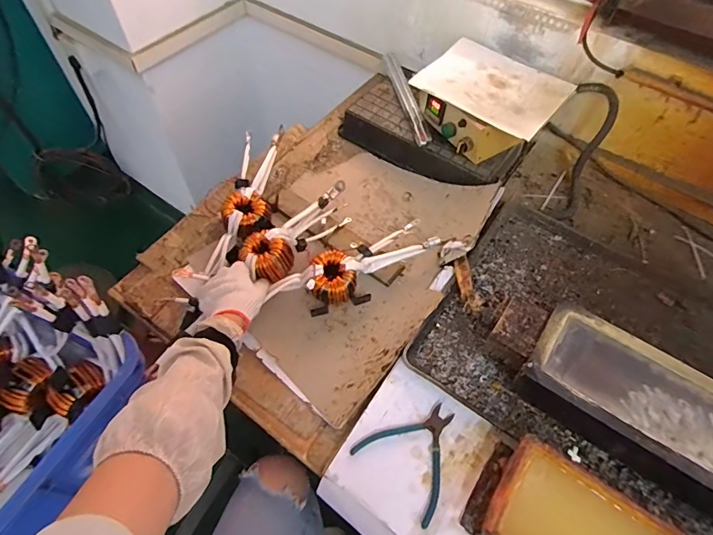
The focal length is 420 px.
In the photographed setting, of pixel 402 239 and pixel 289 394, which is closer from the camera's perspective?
pixel 289 394

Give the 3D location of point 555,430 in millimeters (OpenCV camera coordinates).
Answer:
(277, 228, 591)

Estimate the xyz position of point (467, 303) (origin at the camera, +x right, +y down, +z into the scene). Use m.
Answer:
(0.174, 0.056, 0.664)

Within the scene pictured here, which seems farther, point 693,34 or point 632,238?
point 632,238

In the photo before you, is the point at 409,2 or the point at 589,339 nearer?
the point at 589,339

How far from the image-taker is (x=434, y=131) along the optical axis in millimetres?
859

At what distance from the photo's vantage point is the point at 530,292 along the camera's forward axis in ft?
2.362

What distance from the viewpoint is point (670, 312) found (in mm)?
699

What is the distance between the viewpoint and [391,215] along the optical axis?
0.840 metres

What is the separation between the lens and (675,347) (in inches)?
25.74

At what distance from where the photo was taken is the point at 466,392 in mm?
618

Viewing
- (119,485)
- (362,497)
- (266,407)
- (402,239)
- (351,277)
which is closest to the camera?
(119,485)

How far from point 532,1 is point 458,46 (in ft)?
0.497

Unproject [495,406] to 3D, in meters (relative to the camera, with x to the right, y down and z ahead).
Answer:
(0.199, 0.199, 0.608)

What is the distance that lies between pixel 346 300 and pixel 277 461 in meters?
0.279

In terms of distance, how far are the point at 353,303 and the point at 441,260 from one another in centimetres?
16.9

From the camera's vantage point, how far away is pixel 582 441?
23.10 inches

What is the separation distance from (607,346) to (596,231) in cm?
31.7

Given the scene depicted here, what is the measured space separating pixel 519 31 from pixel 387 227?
0.473 meters

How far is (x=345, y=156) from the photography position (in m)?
0.943

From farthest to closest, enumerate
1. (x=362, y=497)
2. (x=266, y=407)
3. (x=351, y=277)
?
1. (x=351, y=277)
2. (x=266, y=407)
3. (x=362, y=497)

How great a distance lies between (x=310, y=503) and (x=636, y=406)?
0.515 metres

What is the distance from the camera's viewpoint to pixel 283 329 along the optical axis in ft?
2.313
